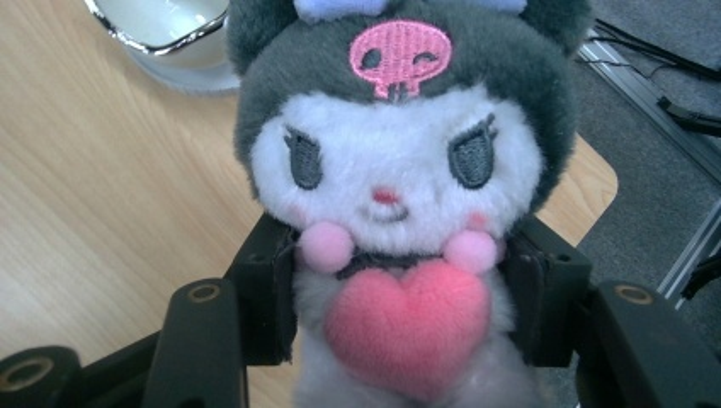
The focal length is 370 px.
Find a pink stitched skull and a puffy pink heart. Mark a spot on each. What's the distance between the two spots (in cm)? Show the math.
Pink stitched skull: at (400, 53), depth ≈ 6.9 cm
Puffy pink heart: at (407, 327), depth ≈ 7.2 cm
Difference in the image plane ≈ 5.2 cm
Depth difference = 7.2 - 6.9 = 0.3 cm
Total distance = sqrt(difference in the image plane^2 + depth difference^2) = sqrt(5.2^2 + 0.3^2) = 5.2 cm
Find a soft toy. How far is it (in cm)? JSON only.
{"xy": [400, 186], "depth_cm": 7.4}
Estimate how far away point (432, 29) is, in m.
0.07
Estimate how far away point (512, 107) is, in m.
0.07
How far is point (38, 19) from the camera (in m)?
0.32
